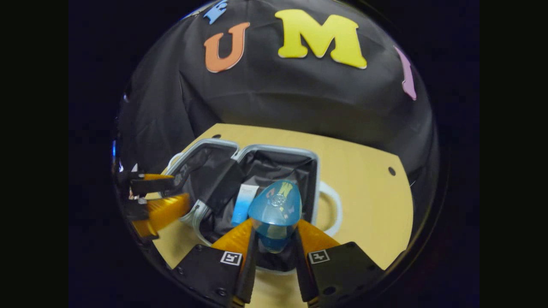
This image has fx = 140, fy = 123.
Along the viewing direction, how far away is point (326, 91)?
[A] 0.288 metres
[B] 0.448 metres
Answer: [B]
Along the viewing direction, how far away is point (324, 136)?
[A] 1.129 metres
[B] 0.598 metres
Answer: [B]
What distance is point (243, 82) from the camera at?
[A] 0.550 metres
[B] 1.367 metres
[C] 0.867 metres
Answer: [A]
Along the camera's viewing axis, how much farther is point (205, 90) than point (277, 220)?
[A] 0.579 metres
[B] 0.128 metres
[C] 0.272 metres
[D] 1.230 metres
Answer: [A]
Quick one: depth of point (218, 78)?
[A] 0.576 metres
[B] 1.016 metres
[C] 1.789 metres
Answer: [A]
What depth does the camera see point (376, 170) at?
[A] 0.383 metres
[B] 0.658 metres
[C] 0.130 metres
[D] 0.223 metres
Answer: [A]
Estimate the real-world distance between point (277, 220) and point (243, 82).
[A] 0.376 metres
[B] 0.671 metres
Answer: [B]
